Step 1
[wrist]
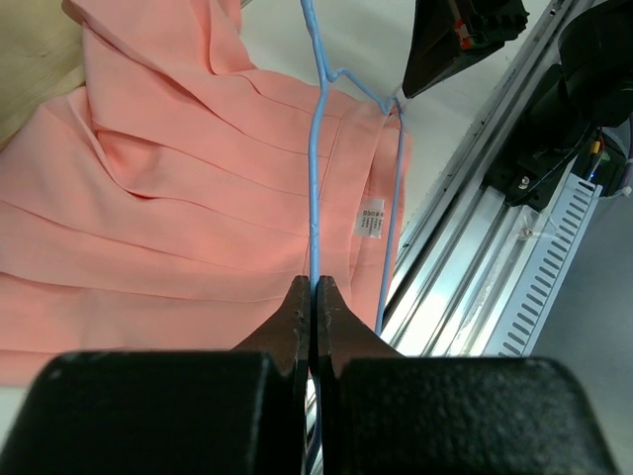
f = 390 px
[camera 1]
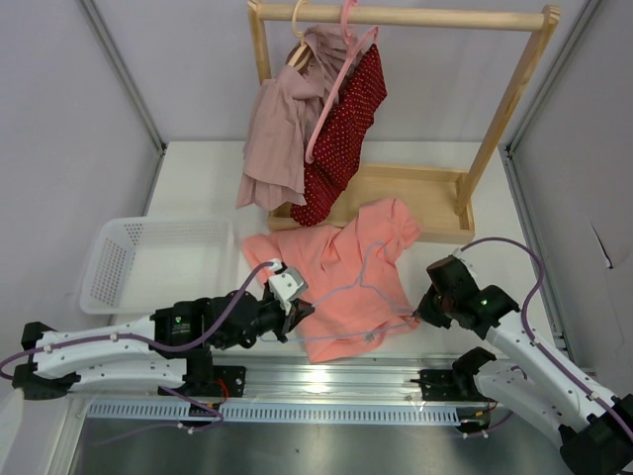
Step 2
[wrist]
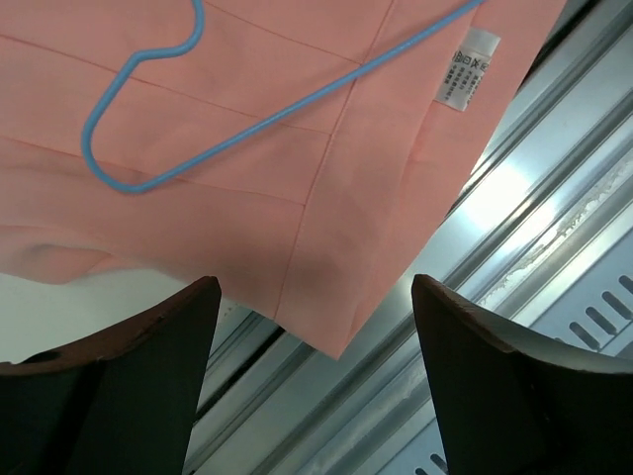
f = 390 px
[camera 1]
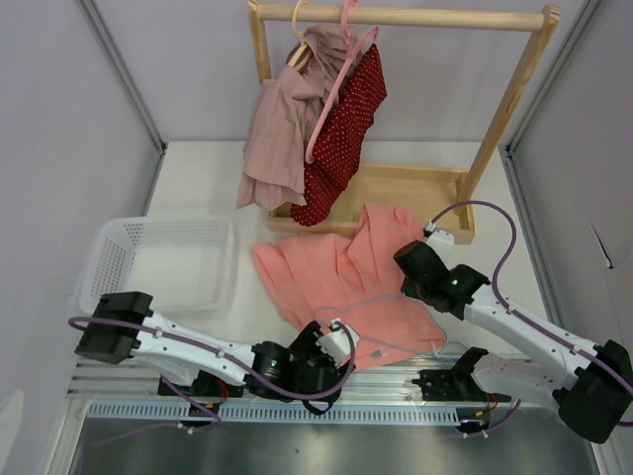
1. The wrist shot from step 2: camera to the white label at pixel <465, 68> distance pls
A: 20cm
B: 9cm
A: 20cm
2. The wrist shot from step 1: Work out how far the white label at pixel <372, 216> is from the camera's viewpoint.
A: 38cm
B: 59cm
A: 38cm
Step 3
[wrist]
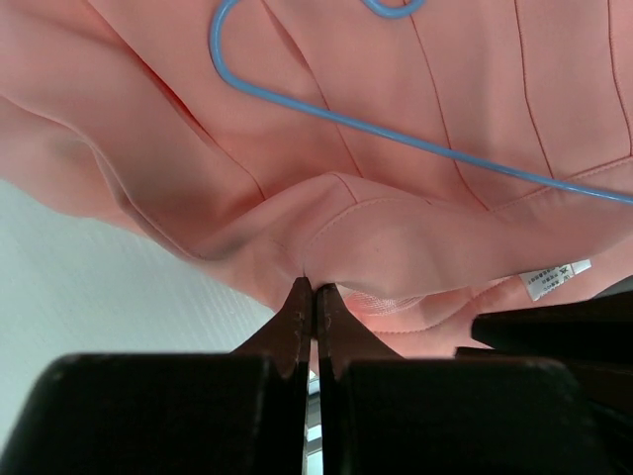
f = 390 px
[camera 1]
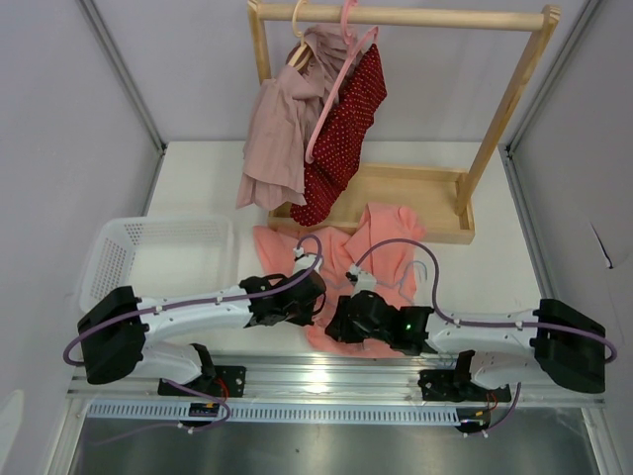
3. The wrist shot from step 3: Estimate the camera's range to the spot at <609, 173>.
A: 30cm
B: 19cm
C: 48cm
B: 19cm
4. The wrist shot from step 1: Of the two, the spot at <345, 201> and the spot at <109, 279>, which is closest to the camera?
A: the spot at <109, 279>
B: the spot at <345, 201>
A: the spot at <109, 279>
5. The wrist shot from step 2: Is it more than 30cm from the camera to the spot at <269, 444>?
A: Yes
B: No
B: No
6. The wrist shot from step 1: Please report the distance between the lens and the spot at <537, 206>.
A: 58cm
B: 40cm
B: 40cm
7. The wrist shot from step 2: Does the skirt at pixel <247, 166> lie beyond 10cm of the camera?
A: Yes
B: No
A: Yes
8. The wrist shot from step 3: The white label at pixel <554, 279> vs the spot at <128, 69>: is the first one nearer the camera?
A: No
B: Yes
A: No
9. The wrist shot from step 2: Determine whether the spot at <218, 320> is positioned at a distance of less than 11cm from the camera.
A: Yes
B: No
B: No
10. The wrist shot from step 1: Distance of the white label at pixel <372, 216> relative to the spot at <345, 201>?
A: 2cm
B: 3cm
B: 3cm
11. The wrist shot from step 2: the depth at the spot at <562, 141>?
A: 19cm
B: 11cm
A: 19cm
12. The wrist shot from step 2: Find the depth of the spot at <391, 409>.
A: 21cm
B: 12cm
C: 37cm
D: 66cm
A: 21cm
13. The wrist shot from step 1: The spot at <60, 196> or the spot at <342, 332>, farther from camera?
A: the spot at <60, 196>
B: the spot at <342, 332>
A: the spot at <60, 196>
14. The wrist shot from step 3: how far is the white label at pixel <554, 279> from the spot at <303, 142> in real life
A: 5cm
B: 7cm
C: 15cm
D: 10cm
C: 15cm
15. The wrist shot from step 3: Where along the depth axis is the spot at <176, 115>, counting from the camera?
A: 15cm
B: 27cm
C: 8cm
A: 15cm
